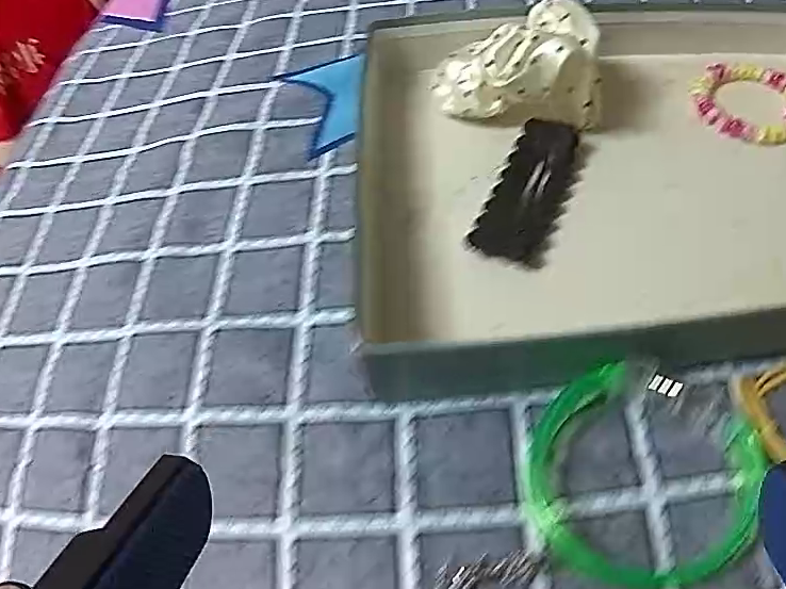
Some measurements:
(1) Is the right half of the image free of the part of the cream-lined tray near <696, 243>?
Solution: No.
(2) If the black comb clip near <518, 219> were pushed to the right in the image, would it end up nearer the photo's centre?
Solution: No.
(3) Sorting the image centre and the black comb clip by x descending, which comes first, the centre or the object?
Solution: The object.
